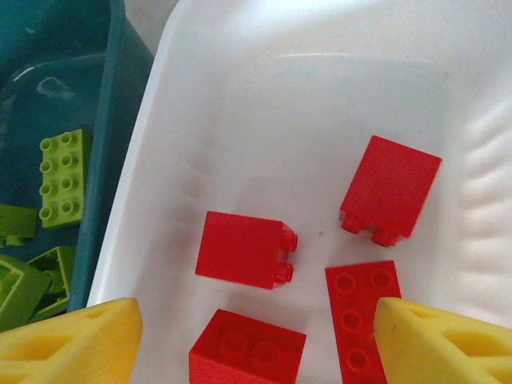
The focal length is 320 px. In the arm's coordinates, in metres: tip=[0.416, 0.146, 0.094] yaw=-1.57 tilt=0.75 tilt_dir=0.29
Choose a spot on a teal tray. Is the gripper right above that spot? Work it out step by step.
Teal tray: pixel (57, 72)
Spot straight below the gripper: (294, 298)
Offset right in the picture ≈ -0.176 m
Offset up in the picture ≈ 0.163 m
Picture right, in the arm's axes = (cos(yaw), sin(yaw)) = (cos(-1.57), sin(-1.57)) = (0.001, -1.000)
Picture up, in the arm's axes = (-sin(yaw), cos(yaw)) = (1.000, 0.001)
Move = offset right × picture right + offset up × picture up = -0.176 × (0.001, -1.000) + 0.163 × (1.000, 0.001) = (0.163, 0.176) m
New position = tip + move = (0.416, 0.146) + (0.163, 0.176) = (0.579, 0.322) m
Length of the move = √(0.163² + 0.176²) = 0.240 m
Lined up (within 0.02 m)? 0.240 ≥ 0.02, so no
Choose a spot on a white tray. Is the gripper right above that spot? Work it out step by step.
White tray: pixel (320, 96)
Spot straight below the gripper: (294, 298)
Offset right in the picture ≈ 0.019 m
Offset up in the picture ≈ 0.115 m
Picture right, in the arm's axes = (cos(yaw), sin(yaw)) = (cos(-1.57), sin(-1.57)) = (0.001, -1.000)
Picture up, in the arm's axes = (-sin(yaw), cos(yaw)) = (1.000, 0.001)
Move = offset right × picture right + offset up × picture up = 0.019 × (0.001, -1.000) + 0.115 × (1.000, 0.001) = (0.115, -0.019) m
New position = tip + move = (0.416, 0.146) + (0.115, -0.019) = (0.531, 0.127) m
Length of the move = √(0.115² + (-0.019)²) = 0.117 m
Lined up (within 0.02 m)? 0.117 ≥ 0.02, so no
